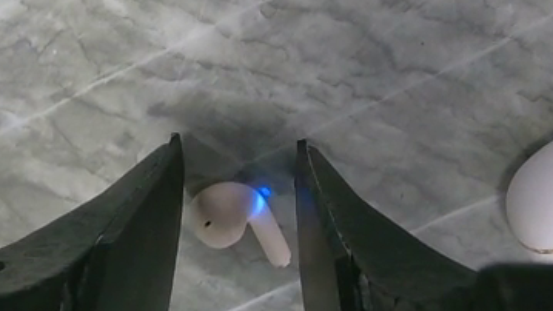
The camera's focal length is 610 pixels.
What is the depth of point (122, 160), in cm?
15.3
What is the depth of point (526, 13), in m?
0.135
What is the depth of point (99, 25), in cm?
13.9
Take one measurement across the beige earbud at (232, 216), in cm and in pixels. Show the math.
Actual size ≈ 2.5 cm
Endpoints: (192, 205), (281, 231)
Size in pixels = √((281 − 192)² + (231 − 205)²) = 93 px
